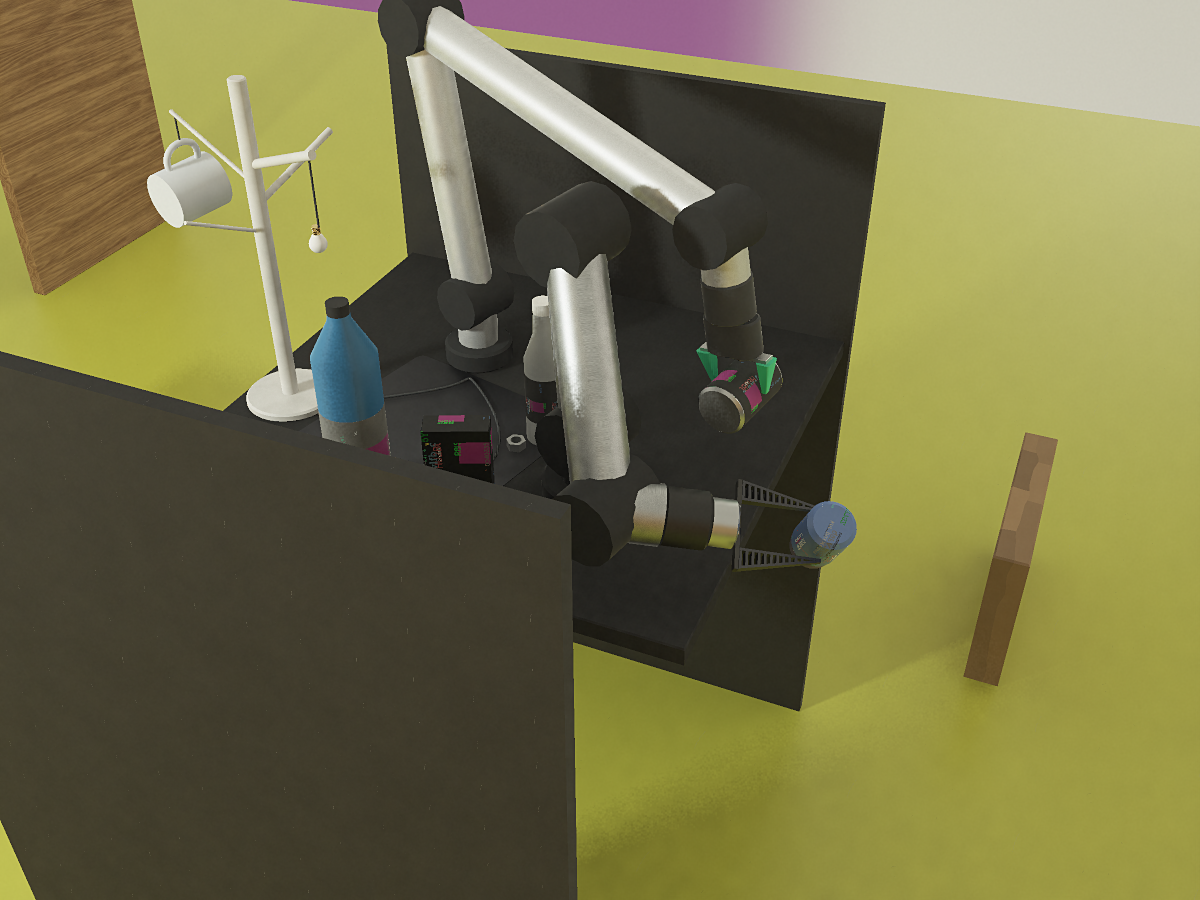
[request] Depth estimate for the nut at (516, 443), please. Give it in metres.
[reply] Roughly 1.84 m from the viewpoint.
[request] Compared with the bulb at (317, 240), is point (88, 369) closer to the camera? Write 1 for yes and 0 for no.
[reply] 0
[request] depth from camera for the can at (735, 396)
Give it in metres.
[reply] Approximately 1.66 m.
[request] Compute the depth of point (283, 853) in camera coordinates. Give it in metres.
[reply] Maybe 1.43 m.
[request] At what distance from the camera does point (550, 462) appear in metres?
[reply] Maybe 1.69 m.
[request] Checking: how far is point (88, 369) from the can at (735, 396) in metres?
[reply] The distance is about 2.70 m.
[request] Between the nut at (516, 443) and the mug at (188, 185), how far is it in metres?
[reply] It comes to 0.61 m.
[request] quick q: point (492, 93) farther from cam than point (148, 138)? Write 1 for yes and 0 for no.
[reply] 0
